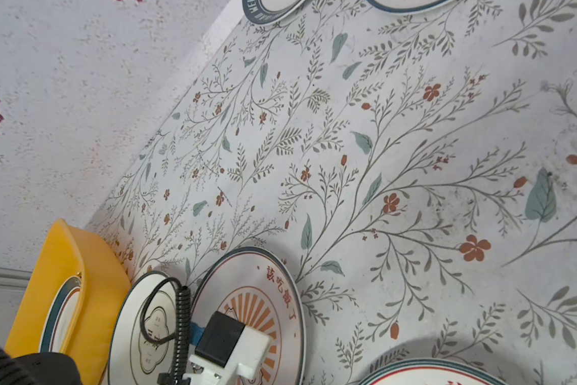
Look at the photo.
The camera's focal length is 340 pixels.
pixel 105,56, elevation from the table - 97 mm
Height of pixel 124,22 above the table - 98 mm
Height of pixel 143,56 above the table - 57 mm
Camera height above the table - 237 mm
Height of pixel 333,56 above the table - 0 mm
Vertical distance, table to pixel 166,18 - 59 mm
